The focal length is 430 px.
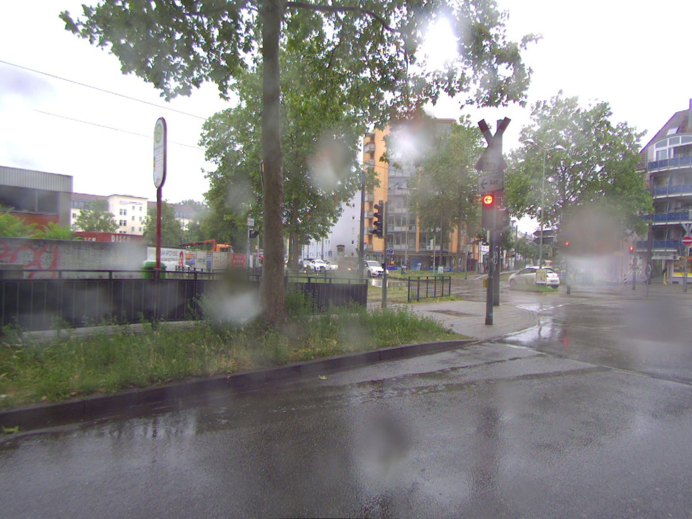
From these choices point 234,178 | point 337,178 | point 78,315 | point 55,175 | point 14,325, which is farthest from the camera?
point 337,178

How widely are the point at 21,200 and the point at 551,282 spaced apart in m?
32.2

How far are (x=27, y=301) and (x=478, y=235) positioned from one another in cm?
963

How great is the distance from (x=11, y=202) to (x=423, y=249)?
55.8 meters

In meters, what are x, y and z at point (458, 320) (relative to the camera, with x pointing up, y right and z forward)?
(-1.48, 2.85, 10.92)

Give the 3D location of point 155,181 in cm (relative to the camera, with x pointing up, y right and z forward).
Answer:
(130, -330, 722)

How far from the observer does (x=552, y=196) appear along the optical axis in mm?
37181

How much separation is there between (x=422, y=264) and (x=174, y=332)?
64.1 m

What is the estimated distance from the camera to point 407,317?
357 inches

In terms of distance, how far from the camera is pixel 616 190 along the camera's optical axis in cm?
3671

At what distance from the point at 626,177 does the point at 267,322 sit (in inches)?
1520

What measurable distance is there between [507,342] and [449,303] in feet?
24.3

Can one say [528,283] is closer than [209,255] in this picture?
Yes

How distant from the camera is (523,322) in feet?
35.6

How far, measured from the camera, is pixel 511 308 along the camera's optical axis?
13.8 m

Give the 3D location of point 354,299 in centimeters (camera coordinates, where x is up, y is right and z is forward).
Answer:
(-82, 19, 925)

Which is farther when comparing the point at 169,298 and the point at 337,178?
the point at 337,178

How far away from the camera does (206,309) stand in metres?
6.16

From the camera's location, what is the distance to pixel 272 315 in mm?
6918

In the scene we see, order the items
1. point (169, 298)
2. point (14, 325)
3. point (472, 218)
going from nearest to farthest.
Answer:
point (14, 325)
point (169, 298)
point (472, 218)

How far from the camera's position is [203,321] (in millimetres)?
6108

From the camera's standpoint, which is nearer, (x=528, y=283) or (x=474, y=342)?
(x=474, y=342)

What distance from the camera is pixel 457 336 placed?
8307 mm
